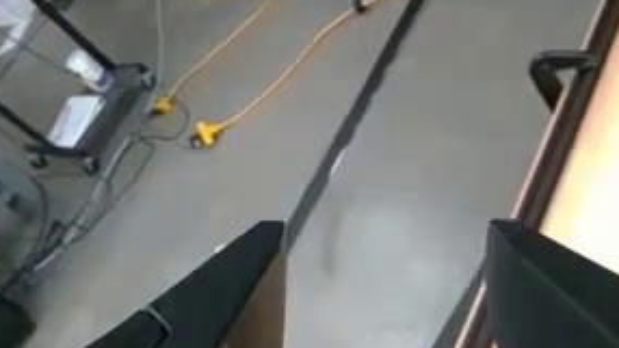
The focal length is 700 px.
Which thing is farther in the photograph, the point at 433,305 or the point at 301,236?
the point at 301,236

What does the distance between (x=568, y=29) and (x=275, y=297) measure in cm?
217.4

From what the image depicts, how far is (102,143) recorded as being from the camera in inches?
127.79

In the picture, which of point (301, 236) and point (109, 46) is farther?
point (109, 46)

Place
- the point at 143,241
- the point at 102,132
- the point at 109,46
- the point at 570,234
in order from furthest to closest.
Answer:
the point at 109,46 > the point at 102,132 > the point at 143,241 > the point at 570,234

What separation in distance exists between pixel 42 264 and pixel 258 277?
3.121 m

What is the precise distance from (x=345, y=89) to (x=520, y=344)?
2465 mm

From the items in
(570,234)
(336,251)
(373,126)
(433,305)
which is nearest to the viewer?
(570,234)

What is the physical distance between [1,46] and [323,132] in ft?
8.428

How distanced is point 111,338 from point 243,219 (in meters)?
2.356

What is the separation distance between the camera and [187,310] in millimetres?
75

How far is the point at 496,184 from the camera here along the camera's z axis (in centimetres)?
188.0

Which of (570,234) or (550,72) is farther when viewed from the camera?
(550,72)

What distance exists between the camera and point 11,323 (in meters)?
2.704

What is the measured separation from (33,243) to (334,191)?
1.554 m

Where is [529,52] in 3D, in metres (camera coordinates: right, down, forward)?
(0.668, -0.370, 2.100)

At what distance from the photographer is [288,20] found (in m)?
3.062

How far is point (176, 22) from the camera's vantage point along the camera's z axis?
3.732 metres

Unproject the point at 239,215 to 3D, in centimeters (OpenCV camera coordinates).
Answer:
(-24.4, 13.9, 244.4)

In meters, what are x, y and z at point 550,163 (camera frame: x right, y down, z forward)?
(0.258, -0.012, 0.746)

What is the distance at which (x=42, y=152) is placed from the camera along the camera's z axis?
10.725ft

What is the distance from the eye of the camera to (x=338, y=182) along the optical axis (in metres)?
2.250

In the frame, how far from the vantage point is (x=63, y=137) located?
10.696ft
